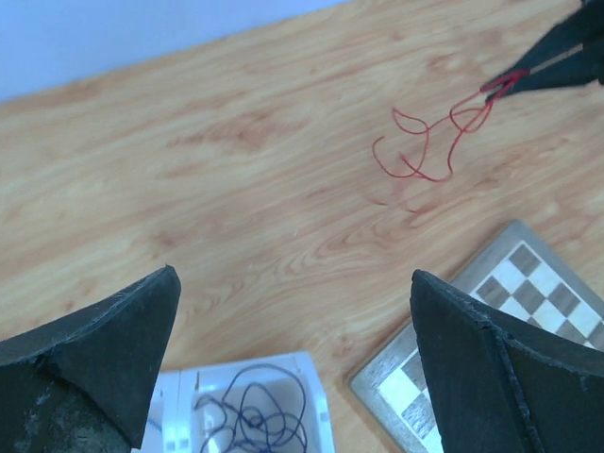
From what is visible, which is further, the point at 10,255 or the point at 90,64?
the point at 90,64

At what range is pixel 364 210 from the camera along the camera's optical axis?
49.3 centimetres

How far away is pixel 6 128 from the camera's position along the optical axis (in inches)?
18.18

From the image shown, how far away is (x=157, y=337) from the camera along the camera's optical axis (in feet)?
0.415

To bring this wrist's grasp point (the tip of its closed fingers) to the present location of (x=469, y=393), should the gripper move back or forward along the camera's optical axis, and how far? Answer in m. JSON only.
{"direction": "back", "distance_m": 0.050}

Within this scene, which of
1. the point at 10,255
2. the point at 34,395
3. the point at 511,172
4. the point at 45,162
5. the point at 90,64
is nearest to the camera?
the point at 34,395

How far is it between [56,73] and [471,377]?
552 millimetres

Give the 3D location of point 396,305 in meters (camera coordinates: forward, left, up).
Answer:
(0.457, -0.106, -0.088)

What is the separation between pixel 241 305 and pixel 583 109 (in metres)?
0.576

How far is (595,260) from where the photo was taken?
516 millimetres

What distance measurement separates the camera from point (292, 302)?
441 millimetres

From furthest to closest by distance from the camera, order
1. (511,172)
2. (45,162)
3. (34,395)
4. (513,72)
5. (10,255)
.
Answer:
(511,172), (45,162), (10,255), (513,72), (34,395)

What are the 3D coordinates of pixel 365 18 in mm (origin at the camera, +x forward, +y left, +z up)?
(606, -94, 309)

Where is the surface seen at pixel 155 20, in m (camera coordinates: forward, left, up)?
(0.484, 0.176, 0.246)

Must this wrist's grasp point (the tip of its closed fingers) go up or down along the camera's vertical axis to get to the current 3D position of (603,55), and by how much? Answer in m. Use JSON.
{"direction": "up", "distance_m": 0.128}

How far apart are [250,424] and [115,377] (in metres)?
0.327

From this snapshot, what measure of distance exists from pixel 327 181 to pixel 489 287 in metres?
0.221

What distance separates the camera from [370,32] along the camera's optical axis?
1.963ft

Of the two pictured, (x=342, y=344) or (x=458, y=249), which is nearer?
(x=342, y=344)

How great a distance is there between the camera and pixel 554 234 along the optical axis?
52.2 cm

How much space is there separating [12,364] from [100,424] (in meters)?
0.035

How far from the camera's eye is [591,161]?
22.62 inches

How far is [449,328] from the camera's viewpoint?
0.369 feet

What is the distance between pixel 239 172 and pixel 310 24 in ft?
0.860

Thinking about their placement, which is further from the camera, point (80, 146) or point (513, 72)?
point (80, 146)

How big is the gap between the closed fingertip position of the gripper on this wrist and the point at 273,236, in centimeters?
31.6

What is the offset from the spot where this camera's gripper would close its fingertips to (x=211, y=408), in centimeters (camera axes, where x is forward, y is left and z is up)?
(20.6, 7.6, -14.1)
